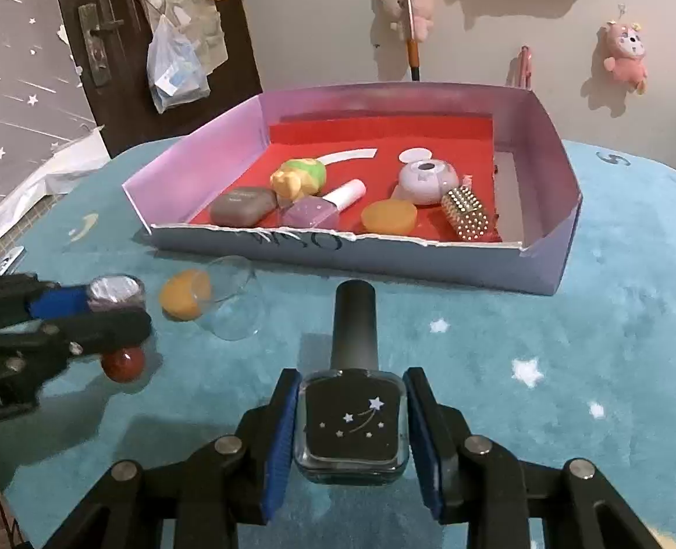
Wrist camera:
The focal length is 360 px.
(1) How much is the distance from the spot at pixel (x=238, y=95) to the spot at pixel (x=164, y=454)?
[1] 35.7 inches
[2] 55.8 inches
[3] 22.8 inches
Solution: 2
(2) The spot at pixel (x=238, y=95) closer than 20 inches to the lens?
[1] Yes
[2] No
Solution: 2
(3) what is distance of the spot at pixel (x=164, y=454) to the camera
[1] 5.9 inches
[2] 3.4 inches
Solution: 1
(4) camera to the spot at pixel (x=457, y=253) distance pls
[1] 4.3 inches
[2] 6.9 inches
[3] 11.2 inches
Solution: 2
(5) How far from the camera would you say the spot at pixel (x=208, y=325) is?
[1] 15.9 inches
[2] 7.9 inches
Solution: 2
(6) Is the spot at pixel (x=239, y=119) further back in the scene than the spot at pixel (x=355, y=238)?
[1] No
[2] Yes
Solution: 2
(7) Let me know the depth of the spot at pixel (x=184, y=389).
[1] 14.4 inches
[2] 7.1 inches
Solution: 2
